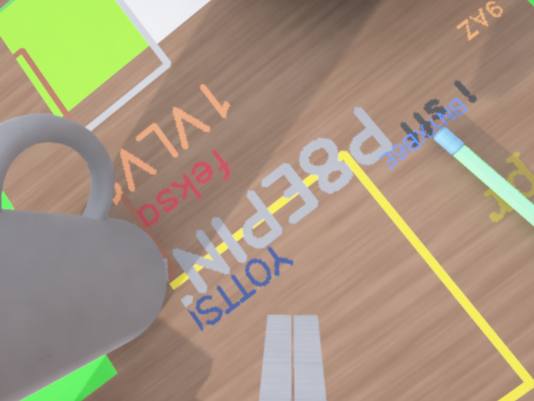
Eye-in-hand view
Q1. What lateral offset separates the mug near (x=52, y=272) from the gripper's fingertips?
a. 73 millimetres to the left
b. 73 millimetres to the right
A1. a

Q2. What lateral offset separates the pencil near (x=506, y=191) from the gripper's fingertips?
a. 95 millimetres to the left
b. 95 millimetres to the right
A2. b

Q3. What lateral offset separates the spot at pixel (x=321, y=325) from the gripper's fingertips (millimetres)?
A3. 15 millimetres to the right.

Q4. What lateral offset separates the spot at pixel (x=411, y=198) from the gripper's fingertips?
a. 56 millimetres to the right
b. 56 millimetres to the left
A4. a

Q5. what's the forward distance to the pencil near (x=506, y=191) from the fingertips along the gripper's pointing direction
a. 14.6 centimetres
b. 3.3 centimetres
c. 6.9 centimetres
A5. c

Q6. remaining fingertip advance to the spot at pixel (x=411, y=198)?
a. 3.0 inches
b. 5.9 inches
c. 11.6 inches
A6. a

